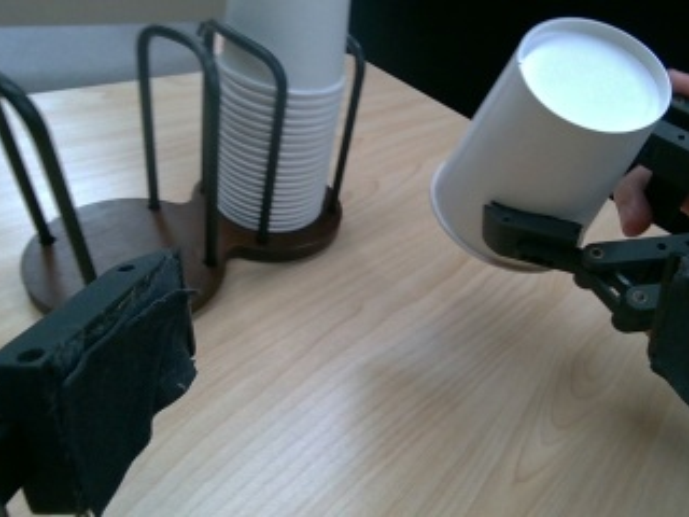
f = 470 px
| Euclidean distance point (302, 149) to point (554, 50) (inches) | 6 |
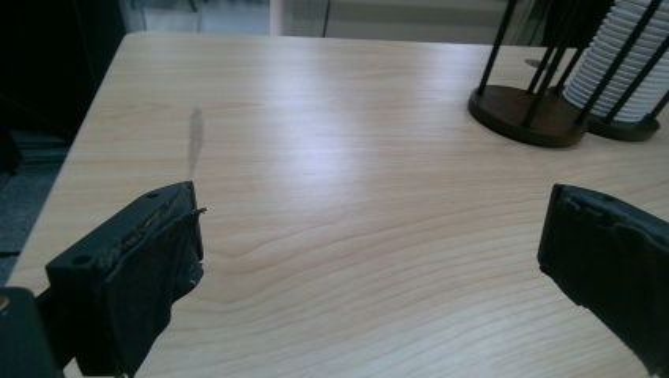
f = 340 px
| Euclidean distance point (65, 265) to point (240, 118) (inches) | 9 |
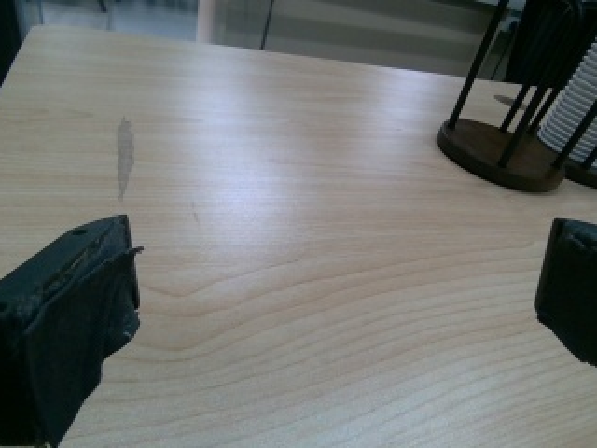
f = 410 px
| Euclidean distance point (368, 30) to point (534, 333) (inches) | 66 |
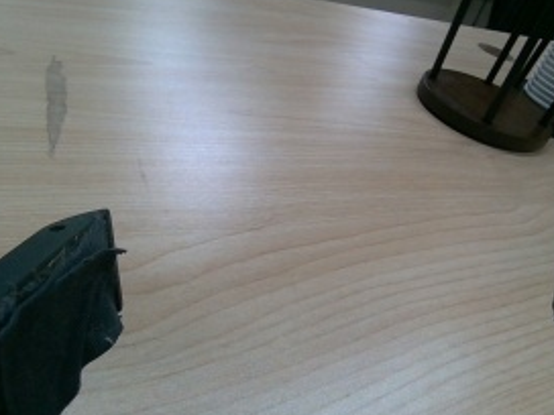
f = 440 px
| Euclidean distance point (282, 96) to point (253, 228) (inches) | 5 |
